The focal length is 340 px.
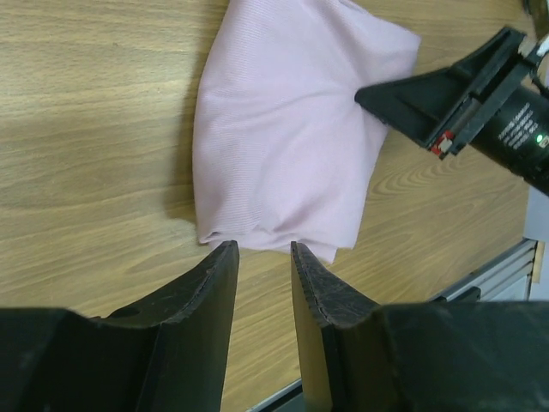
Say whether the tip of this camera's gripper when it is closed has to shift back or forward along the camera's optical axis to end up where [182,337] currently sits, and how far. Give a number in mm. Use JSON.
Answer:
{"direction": "back", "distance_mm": 86}

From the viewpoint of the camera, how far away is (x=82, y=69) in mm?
199

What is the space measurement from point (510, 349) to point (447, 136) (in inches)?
10.60

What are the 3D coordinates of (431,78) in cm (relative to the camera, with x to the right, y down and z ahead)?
(12.8, -10.9, 27.5)

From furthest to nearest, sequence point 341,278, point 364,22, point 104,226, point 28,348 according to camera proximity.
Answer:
point 341,278
point 364,22
point 104,226
point 28,348

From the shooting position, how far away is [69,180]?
0.677 ft

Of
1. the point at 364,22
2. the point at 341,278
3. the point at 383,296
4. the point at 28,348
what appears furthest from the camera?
the point at 383,296

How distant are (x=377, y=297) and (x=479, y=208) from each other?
0.24 metres

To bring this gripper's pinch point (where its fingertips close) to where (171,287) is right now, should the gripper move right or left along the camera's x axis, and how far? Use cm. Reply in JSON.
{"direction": "left", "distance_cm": 2.3}

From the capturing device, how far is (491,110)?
24.3cm

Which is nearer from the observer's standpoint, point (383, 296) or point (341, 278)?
point (341, 278)

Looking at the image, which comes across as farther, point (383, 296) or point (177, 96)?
point (383, 296)

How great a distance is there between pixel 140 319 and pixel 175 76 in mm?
203

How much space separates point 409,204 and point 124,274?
323 mm

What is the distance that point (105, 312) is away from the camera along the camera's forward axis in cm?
23.5

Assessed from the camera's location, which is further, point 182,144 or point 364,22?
point 364,22

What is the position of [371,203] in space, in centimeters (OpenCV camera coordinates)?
(10.3, -0.8, 36.8)

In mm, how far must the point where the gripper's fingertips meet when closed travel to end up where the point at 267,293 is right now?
174

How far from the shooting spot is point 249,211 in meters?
0.26

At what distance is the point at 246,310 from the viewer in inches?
11.94

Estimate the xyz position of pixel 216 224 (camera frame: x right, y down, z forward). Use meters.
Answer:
(-0.044, 0.010, 0.248)

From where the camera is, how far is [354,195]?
0.31 meters

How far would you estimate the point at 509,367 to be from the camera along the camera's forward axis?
0.03 m

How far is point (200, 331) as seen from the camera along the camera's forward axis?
0.08 m

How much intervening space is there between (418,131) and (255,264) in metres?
0.18

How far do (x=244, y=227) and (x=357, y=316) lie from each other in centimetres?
19.5

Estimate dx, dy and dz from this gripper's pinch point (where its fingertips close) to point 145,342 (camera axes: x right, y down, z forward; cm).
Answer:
(-1.3, 0.2, -10.2)
